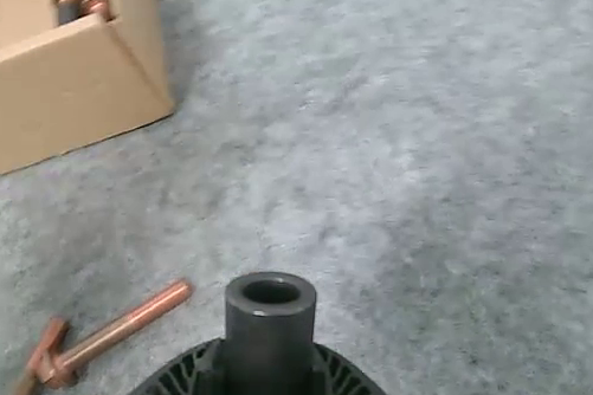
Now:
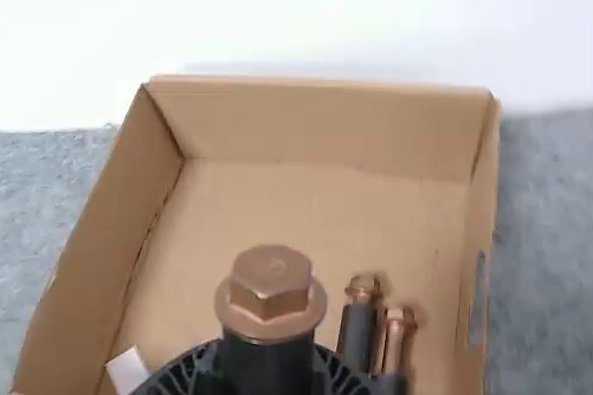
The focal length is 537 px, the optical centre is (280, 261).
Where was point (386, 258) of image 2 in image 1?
out of view
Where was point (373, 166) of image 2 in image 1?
out of view
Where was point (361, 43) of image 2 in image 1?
out of view
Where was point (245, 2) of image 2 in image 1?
out of view
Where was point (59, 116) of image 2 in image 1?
out of view
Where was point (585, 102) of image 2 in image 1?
out of view
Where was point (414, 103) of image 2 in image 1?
out of view
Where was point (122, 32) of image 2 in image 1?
out of view
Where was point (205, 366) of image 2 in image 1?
on the gripper
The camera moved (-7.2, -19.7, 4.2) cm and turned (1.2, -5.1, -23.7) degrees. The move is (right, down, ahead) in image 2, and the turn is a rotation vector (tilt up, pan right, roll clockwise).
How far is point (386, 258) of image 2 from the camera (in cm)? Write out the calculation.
Match in image 1: out of view, so can't triangulate
Estimated depth ≈ 31.0 cm
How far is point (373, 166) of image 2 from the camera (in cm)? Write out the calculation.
Match in image 1: out of view, so can't triangulate
Estimated depth ≈ 33.2 cm
